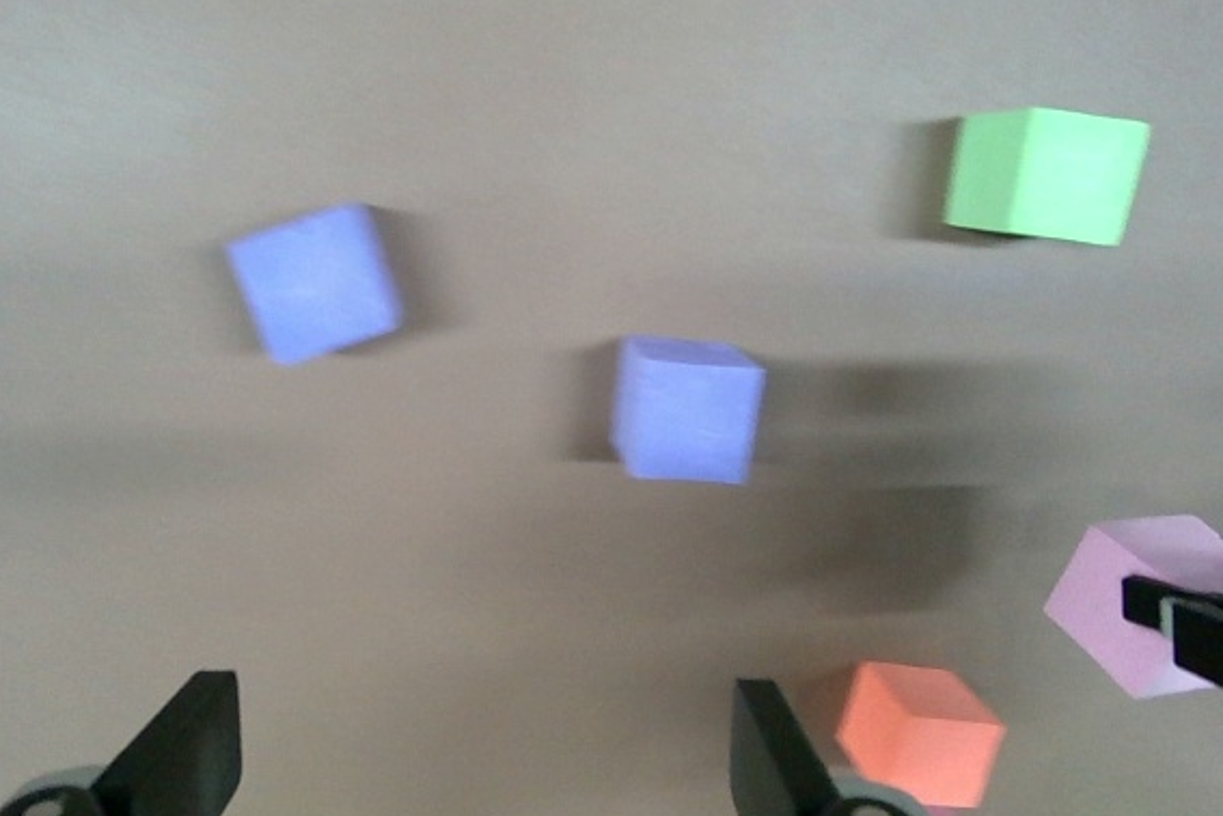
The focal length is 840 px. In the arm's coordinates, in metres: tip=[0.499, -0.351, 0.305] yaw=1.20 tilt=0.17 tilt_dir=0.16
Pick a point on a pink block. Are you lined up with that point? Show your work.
Pink block: at (1176, 551)
Where the gripper would land: (471, 385)
Gap right in the image: about 0.323 m
Gap up in the image: about -0.063 m
Image right, in the arm's axes = (cos(yaw), sin(yaw)) = (cos(1.20), sin(1.20)) = (0.362, 0.932)
Image up, in the arm's axes = (-sin(yaw), cos(yaw)) = (-0.932, 0.362)
Move = gap right * image right + gap up * image up = 0.323 * (0.362, 0.932) + (-0.063) * (-0.932, 0.362) = (0.176, 0.278) m
Goal = tip + move = (0.499, -0.351) + (0.176, 0.278) = (0.675, -0.073) m
Length of the move = sqrt(0.176^2 + 0.278^2) = 0.329 m
Lined up (within 0.02 m)? 0.329 >= 0.02, so no
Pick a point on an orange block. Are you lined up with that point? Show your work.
Orange block: at (917, 735)
Where the gripper would land: (471, 385)
Gap right in the image: about 0.248 m
Gap up in the image: about -0.203 m
Image right, in the arm's axes = (cos(yaw), sin(yaw)) = (cos(1.20), sin(1.20)) = (0.362, 0.932)
Image up, in the arm's axes = (-sin(yaw), cos(yaw)) = (-0.932, 0.362)
Move = gap right * image right + gap up * image up = 0.248 * (0.362, 0.932) + (-0.203) * (-0.932, 0.362) = (0.279, 0.158) m
Goal = tip + move = (0.499, -0.351) + (0.279, 0.158) = (0.778, -0.193) m
Length of the move = sqrt(0.279^2 + 0.158^2) = 0.321 m
Lined up (within 0.02 m)? 0.321 >= 0.02, so no
